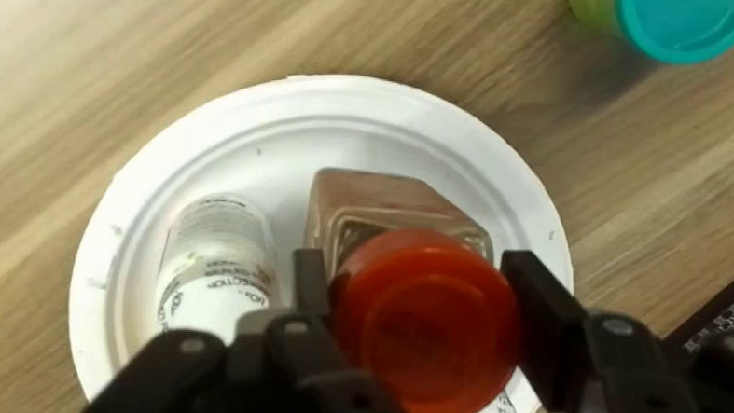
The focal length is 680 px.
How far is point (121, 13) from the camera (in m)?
0.269
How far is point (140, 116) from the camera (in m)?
0.282
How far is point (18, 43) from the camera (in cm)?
27.0
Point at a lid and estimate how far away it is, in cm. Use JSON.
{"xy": [427, 330], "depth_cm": 14.9}
